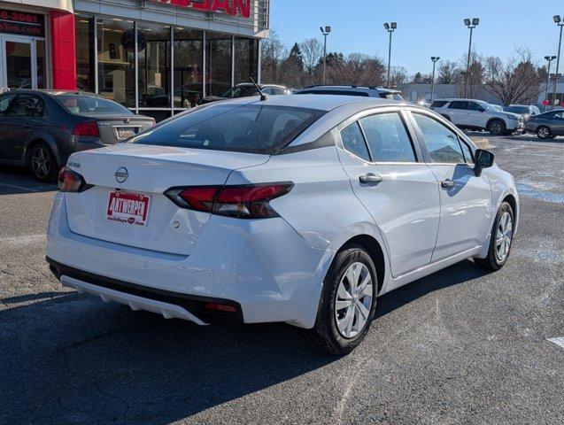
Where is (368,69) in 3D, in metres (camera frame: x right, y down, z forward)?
(10.78, -17.77, 78.75)

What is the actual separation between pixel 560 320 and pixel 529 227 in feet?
13.0

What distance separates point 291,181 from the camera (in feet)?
12.1

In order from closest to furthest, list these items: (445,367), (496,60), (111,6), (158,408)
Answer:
(158,408), (445,367), (111,6), (496,60)

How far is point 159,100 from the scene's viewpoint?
71.8 ft

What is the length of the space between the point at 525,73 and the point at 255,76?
4722cm

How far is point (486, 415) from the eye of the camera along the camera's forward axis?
3434 mm

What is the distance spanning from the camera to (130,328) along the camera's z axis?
447cm

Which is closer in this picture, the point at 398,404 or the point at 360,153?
the point at 398,404

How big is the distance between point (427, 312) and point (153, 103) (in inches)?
712

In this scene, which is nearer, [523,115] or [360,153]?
[360,153]

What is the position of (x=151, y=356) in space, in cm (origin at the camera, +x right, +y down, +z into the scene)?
(-82, 91, 402)

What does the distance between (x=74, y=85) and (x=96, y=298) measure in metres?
14.9

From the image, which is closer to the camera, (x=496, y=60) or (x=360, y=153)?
(x=360, y=153)

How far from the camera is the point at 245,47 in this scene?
24.9 metres

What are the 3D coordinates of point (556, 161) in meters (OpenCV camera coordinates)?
(8.53, -1.58, 19.70)

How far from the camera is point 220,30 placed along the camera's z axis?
2309cm

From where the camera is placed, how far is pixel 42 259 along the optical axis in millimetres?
5930

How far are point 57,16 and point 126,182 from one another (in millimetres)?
15905

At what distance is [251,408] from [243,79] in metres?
22.8

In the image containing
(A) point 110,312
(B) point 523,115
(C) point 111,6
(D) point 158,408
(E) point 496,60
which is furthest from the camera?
(E) point 496,60

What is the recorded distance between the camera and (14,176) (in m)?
11.2

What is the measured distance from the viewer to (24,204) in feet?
28.0
